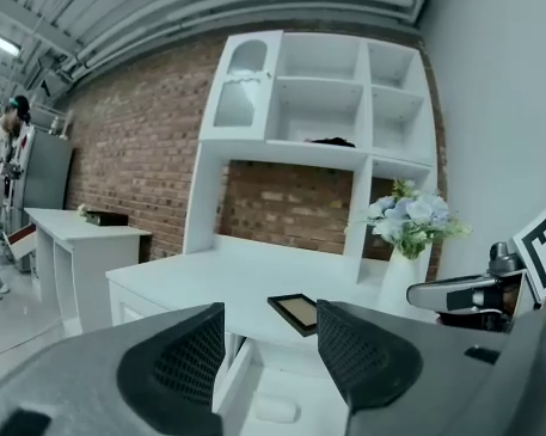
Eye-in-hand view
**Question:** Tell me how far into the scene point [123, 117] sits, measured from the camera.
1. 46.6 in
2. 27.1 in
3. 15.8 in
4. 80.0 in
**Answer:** 1

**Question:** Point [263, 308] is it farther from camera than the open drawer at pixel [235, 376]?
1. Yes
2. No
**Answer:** 1

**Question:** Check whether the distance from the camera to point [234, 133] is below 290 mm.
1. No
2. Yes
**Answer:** 1

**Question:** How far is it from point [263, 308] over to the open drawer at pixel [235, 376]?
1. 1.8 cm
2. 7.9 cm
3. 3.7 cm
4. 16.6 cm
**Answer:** 4

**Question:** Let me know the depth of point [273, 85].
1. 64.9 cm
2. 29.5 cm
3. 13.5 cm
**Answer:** 1

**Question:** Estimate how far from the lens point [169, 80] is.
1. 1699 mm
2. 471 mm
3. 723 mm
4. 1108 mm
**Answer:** 4

